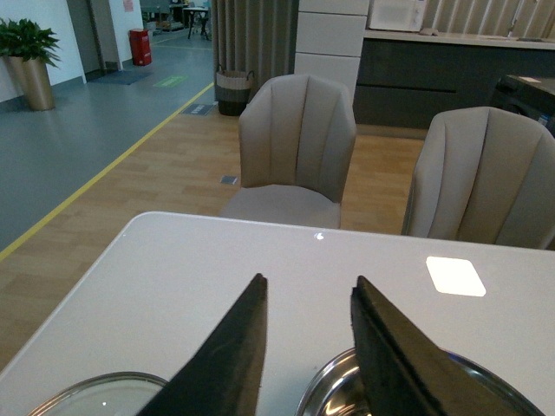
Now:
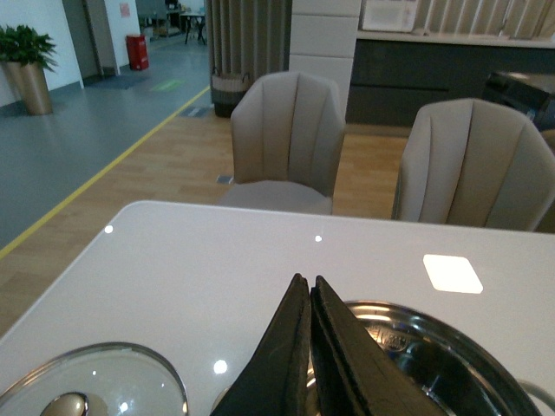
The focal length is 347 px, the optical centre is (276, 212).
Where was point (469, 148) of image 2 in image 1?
[484, 157]
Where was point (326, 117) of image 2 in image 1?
[336, 122]
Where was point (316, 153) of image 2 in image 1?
[324, 158]
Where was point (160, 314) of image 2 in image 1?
[174, 338]
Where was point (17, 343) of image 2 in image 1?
[26, 371]
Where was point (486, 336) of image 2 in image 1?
[513, 368]
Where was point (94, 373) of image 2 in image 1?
[104, 404]
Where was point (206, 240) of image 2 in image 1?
[219, 256]
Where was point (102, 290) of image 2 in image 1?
[113, 311]
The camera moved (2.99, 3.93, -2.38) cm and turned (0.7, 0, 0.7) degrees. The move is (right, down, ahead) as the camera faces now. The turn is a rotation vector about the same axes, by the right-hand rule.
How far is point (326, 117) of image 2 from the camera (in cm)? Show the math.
In image 1: (336, 122)
Lens distortion: small
Without the rotation = (336, 122) rotated by (-0.7, 0, -0.7) degrees = (335, 126)
Shift in x = 335 - 326 = 9 px, too small to triangulate
Depth by eye ≈ 134.4 cm
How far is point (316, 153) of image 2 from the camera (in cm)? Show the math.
In image 1: (324, 158)
Lens distortion: small
Without the rotation = (324, 158) rotated by (-0.7, 0, -0.7) degrees = (323, 162)
Shift in y = 162 - 153 = 9 px, too small to triangulate
Depth by eye ≈ 144.6 cm
